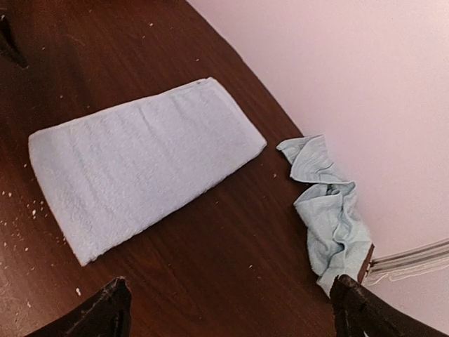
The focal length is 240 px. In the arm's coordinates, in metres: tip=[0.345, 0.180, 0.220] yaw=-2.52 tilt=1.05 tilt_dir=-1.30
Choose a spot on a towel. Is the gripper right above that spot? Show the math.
Towel: at (121, 166)
Going straight down, the gripper lands at: (144, 291)
Offset right in the image: about -0.052 m
Offset up in the image: about 0.145 m
Image right, in the arm's axes = (cos(yaw), sin(yaw)) = (cos(-2.52), sin(-2.52)) = (-0.813, -0.582)
Image up, in the arm's axes = (-sin(yaw), cos(yaw)) = (0.582, -0.813)
Move = offset right * image right + offset up * image up = -0.052 * (-0.813, -0.582) + 0.145 * (0.582, -0.813) = (0.127, -0.088) m
New position = tip + move = (0.345, 0.180) + (0.127, -0.088) = (0.472, 0.092) m
Length of the move = sqrt(0.127^2 + (-0.088)^2) = 0.155 m
Lined up (within 0.02 m)? 0.155 >= 0.02, so no
